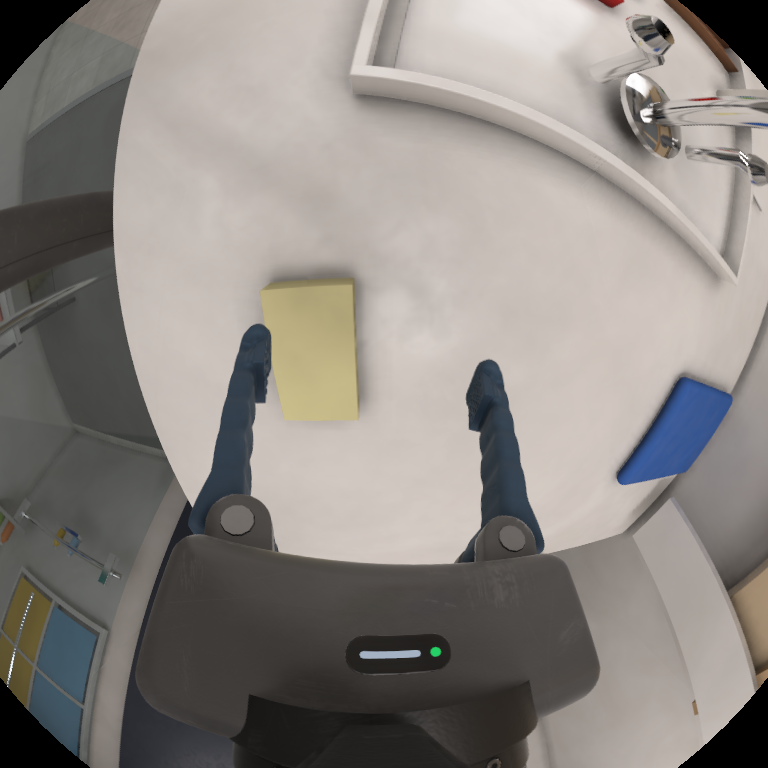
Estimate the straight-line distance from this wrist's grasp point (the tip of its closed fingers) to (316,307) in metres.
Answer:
0.092

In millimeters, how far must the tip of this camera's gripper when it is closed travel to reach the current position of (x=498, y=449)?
92

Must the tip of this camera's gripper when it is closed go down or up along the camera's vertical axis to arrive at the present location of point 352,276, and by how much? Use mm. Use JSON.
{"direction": "up", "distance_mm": 84}

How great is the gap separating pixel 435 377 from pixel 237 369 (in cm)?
22.4

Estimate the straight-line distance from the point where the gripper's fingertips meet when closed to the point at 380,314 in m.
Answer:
0.108

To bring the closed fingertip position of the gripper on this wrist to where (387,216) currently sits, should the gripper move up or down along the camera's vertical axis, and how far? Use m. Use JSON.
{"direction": "up", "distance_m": 0.131}

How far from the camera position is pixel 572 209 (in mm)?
211

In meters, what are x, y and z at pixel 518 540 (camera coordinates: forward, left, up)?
(0.070, -0.039, -0.046)

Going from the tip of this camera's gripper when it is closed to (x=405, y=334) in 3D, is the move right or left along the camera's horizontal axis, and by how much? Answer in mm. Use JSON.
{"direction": "right", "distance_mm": 27}

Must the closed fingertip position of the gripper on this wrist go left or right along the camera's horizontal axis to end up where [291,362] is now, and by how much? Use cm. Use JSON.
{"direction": "left", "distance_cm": 8.0}

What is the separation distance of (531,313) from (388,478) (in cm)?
28.4

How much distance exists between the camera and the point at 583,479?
0.447m

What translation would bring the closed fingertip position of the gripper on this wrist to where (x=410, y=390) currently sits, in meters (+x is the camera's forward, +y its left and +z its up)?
(0.142, -0.035, -0.020)

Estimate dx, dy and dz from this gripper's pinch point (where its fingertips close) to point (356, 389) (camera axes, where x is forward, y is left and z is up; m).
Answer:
(0.103, 0.020, -0.018)

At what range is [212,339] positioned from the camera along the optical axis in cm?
27.3

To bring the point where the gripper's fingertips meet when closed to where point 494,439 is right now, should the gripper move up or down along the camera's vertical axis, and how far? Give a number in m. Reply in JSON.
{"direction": "down", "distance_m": 0.037}

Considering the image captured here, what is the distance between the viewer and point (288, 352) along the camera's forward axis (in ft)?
0.835

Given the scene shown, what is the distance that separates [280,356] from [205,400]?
14.7 cm

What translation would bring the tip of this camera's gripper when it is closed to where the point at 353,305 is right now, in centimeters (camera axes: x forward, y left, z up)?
(6.0, 1.9, 5.2)

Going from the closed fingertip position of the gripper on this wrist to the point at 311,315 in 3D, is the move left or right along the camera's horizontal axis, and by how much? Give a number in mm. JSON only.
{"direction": "left", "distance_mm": 55}
